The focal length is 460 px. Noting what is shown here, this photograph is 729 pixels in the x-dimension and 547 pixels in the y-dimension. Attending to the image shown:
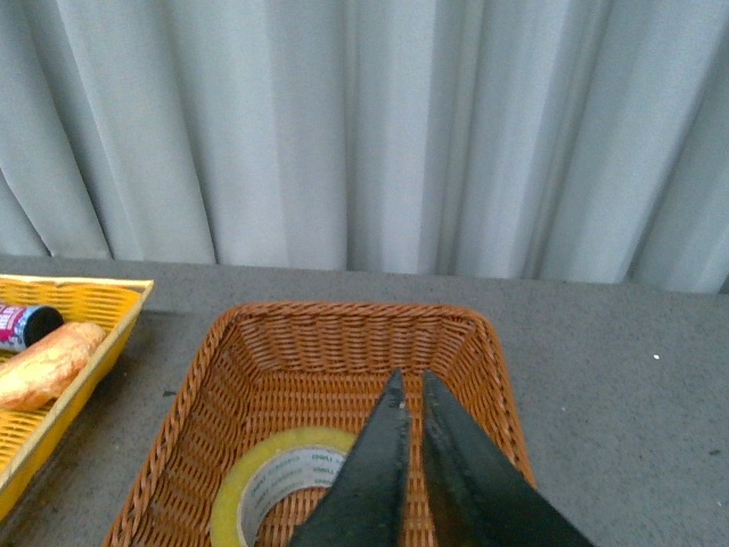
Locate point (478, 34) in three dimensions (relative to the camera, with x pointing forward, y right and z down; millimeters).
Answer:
(457, 115, -248)

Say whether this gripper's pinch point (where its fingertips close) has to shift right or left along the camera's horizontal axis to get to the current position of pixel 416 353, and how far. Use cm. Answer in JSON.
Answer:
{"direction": "right", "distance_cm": 3.8}

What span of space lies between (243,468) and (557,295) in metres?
0.42

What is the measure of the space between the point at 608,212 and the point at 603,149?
0.07 meters

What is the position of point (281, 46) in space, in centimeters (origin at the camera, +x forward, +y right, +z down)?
(42.4, -7.8, -21.9)

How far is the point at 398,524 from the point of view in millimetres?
61

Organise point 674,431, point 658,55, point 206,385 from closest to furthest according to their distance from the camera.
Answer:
point 206,385
point 674,431
point 658,55

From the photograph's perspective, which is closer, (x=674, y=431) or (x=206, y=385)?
(x=206, y=385)

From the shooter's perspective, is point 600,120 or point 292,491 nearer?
point 292,491

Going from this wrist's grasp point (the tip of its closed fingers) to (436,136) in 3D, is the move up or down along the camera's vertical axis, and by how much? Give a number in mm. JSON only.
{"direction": "up", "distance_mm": 176}

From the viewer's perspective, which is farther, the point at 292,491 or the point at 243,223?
the point at 243,223

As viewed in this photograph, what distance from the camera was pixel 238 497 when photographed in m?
0.26

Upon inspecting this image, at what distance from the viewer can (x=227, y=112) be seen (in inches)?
18.96

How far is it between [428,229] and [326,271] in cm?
14.1

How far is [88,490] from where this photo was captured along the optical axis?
0.33 meters

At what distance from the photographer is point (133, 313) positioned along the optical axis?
0.41 m

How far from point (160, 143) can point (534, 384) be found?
45.5 centimetres

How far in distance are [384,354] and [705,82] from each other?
408 millimetres

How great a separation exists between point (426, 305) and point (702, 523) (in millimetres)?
250

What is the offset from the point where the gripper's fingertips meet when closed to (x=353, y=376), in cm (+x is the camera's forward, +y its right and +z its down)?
(31.0, -1.8, 6.6)

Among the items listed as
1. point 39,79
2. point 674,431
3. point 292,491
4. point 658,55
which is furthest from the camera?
point 39,79

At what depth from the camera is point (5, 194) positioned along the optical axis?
541 mm

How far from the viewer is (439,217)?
0.55 m

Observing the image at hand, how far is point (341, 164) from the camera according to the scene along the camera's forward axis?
51.0 cm

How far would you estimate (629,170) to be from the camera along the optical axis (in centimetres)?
48.6

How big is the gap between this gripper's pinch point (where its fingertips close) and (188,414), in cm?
26.5

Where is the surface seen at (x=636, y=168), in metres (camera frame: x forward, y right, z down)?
(0.481, 0.289, -0.119)
